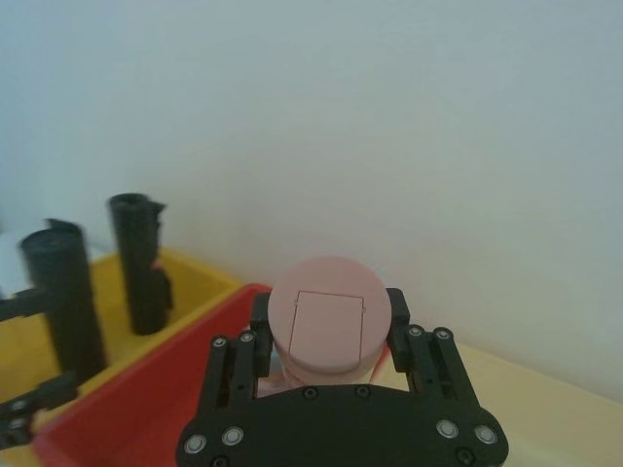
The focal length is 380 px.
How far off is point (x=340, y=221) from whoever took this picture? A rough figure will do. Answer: around 40 cm
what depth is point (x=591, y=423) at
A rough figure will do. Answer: around 30 cm
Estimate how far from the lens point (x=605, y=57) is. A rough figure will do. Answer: around 23 cm
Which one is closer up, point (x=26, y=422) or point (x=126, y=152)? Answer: point (x=26, y=422)
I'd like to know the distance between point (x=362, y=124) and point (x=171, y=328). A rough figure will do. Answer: around 26 cm
